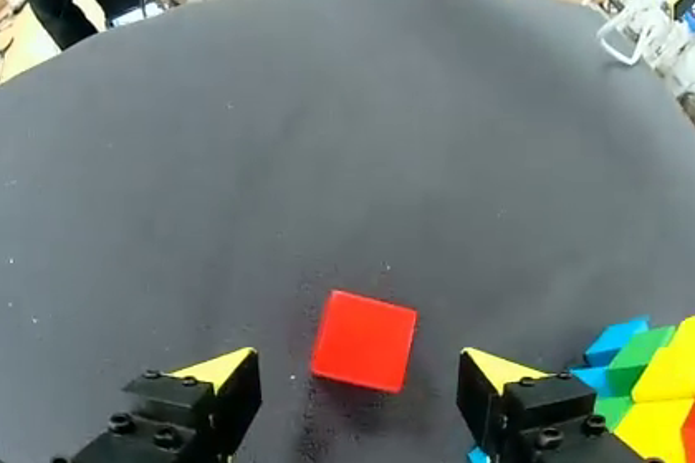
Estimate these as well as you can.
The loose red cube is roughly 1.2 inches across.
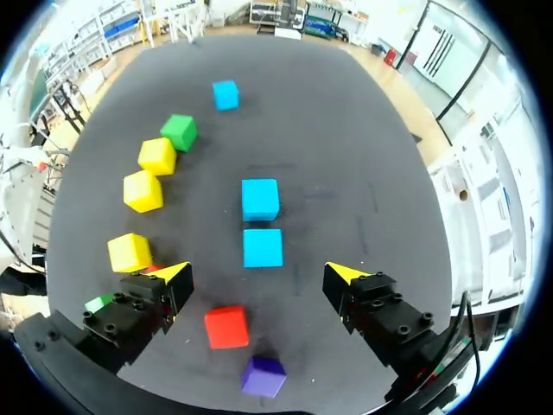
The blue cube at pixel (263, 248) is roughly 1.2 inches across.
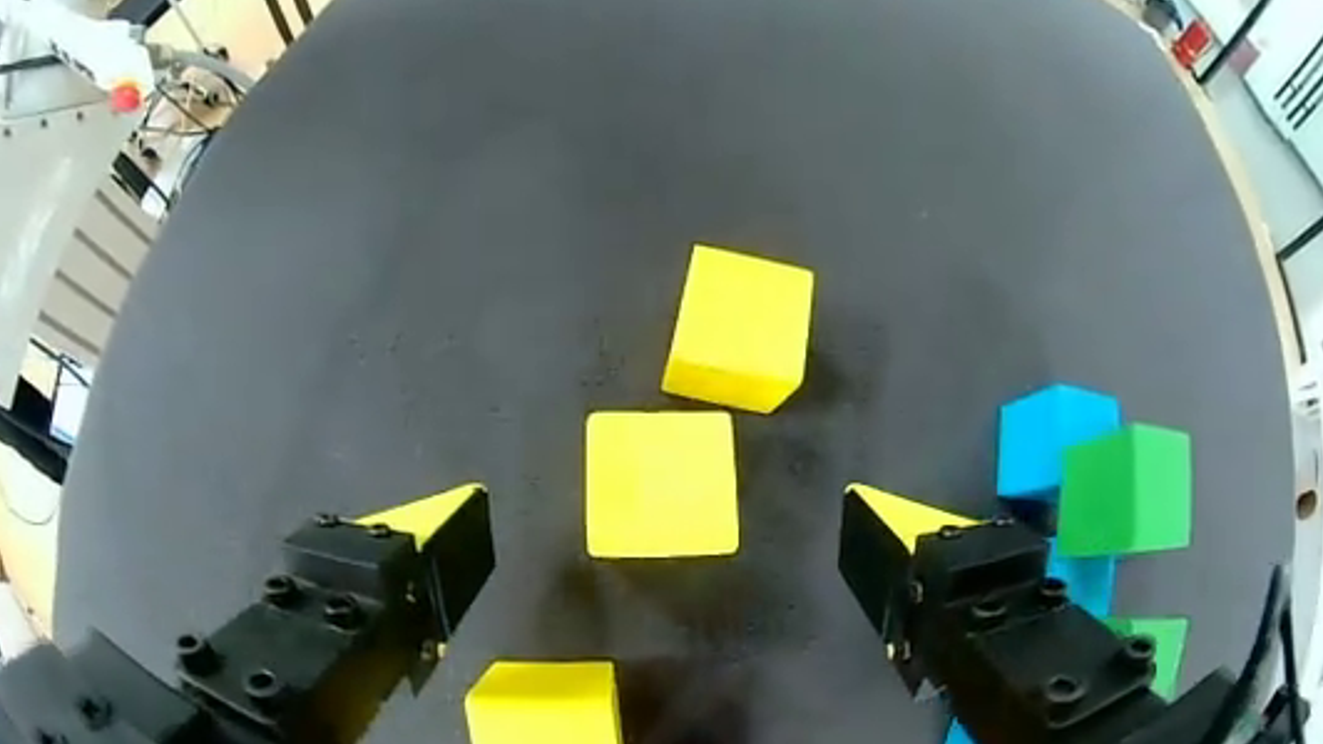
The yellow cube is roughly 1.2 inches across.
